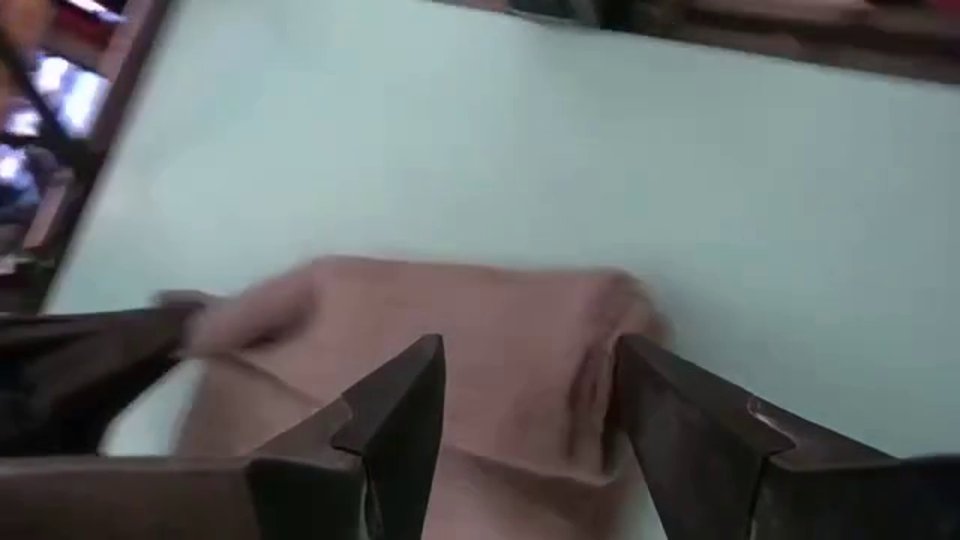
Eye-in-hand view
Looking down from my wrist, is the cloth @ [324, 321] off to my left?
=> Yes.
Compute the distance along the gripper's forward axis from the finger tips to the cloth @ [324, 321]. Give it in centimetres. Roughly is fine.
=> About 8 cm.
